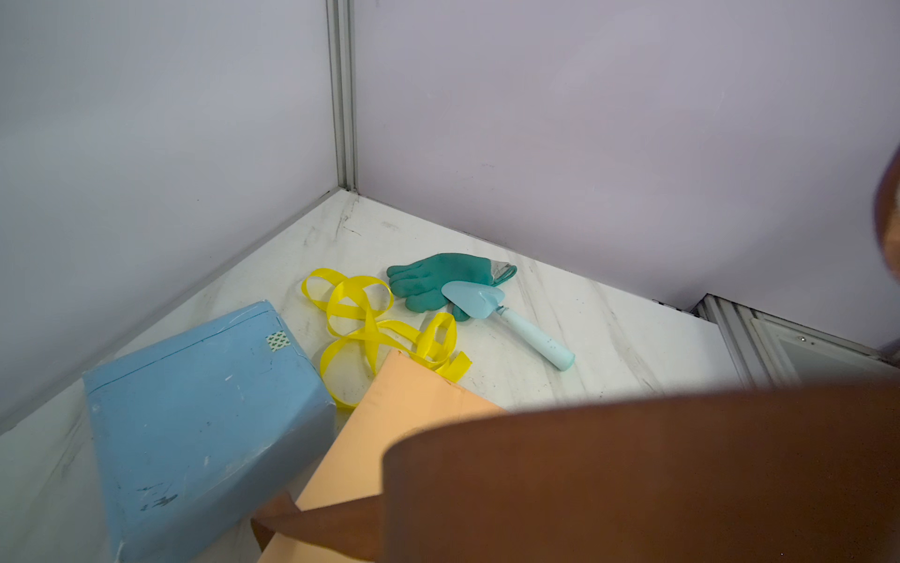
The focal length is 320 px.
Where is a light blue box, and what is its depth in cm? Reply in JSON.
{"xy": [205, 420], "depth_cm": 22.6}
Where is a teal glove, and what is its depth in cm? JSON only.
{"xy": [437, 280], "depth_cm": 47.7}
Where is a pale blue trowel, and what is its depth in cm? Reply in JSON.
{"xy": [506, 317], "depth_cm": 42.5}
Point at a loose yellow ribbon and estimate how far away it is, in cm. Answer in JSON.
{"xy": [371, 331], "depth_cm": 38.1}
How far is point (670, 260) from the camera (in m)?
0.565
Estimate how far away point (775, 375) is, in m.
0.459
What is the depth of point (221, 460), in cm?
21.1
